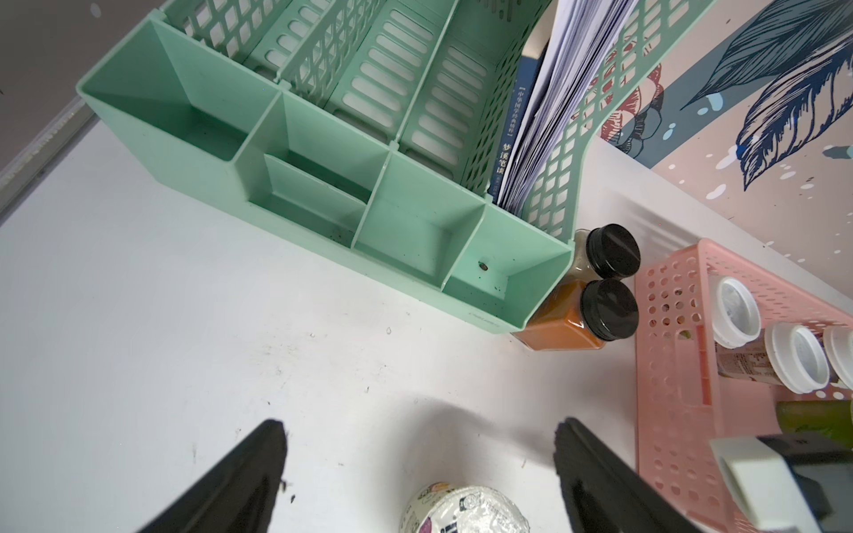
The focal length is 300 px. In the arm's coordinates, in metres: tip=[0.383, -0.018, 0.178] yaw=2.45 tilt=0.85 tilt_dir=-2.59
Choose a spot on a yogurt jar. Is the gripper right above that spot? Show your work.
Yogurt jar: at (448, 507)
Spot straight below the gripper: (352, 392)
Offset right in the image: about 0.059 m
Offset up in the image: about -0.063 m
Image right, in the arm's axes = (cos(yaw), sin(yaw)) = (cos(2.45), sin(2.45)) = (-0.770, 0.638)
Image up, in the arm's axes = (-sin(yaw), cos(yaw)) = (-0.638, -0.770)
Move = offset right * image right + offset up * image up = 0.059 * (-0.770, 0.638) + (-0.063) * (-0.638, -0.770) = (-0.005, 0.086) m
Goal = tip + move = (0.383, -0.018) + (-0.005, 0.086) = (0.378, 0.068) m
Length of the move = sqrt((-0.005)^2 + 0.086^2) = 0.086 m
Lined up (within 0.02 m)? 0.086 >= 0.02, so no
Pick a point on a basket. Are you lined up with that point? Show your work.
Basket: at (694, 406)
Spot straight below the gripper: (352, 392)
Offset right in the image: about 0.303 m
Offset up in the image: about -0.015 m
Image right, in the arm's axes = (cos(yaw), sin(yaw)) = (cos(2.45), sin(2.45)) = (-0.770, 0.638)
Image up, in the arm's axes = (-sin(yaw), cos(yaw)) = (-0.638, -0.770)
Move = offset right * image right + offset up * image up = 0.303 * (-0.770, 0.638) + (-0.015) * (-0.638, -0.770) = (-0.224, 0.205) m
Goal = tip + move = (0.383, -0.018) + (-0.224, 0.205) = (0.159, 0.187) m
Length of the move = sqrt((-0.224)^2 + 0.205^2) = 0.304 m
Lined up (within 0.02 m)? 0.304 >= 0.02, so no
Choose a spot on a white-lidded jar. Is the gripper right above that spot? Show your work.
White-lidded jar: at (735, 317)
Spot straight below the gripper: (352, 392)
Offset right in the image: about 0.378 m
Offset up in the image: about 0.062 m
Image right, in the arm's axes = (cos(yaw), sin(yaw)) = (cos(2.45), sin(2.45)) = (-0.770, 0.638)
Image up, in the arm's axes = (-sin(yaw), cos(yaw)) = (-0.638, -0.770)
Move = offset right * image right + offset up * image up = 0.378 * (-0.770, 0.638) + 0.062 * (-0.638, -0.770) = (-0.331, 0.193) m
Goal = tip + move = (0.383, -0.018) + (-0.331, 0.193) = (0.052, 0.175) m
Length of the move = sqrt((-0.331)^2 + 0.193^2) = 0.383 m
Lined up (within 0.02 m)? 0.383 >= 0.02, so no
